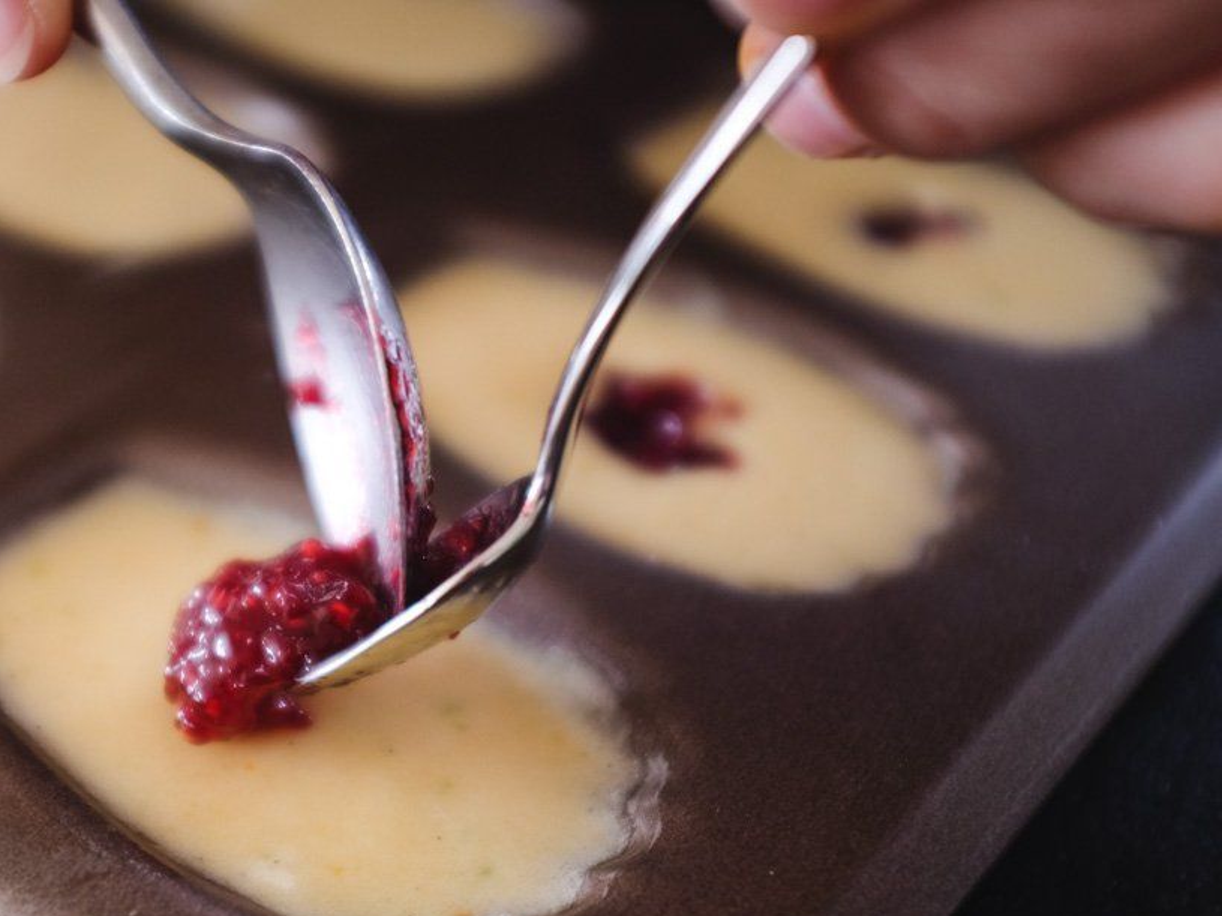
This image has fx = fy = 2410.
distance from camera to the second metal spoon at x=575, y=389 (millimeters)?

261 mm.

